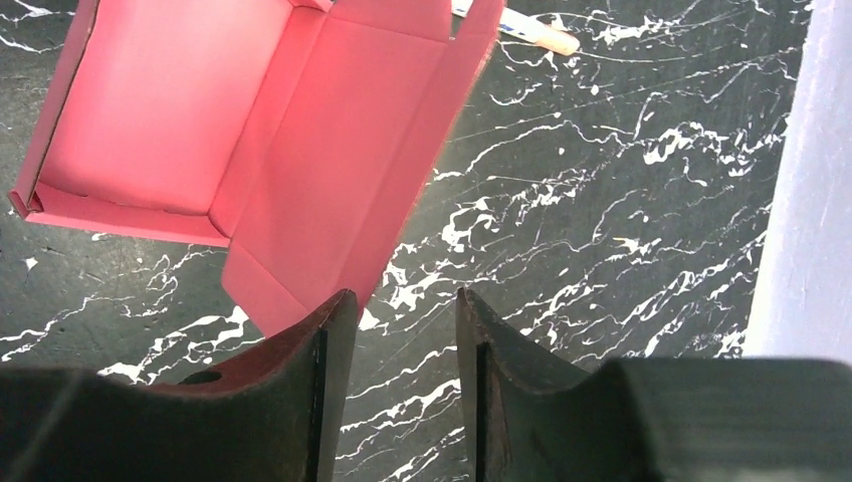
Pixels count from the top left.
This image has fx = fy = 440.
To drag the paper box seen at <246, 119> away from the centre of the photo, which way should it be pulled, right or left? -> left
Dragging the paper box seen at <246, 119> to the right in the image: toward the centre or away from the centre? -> toward the centre
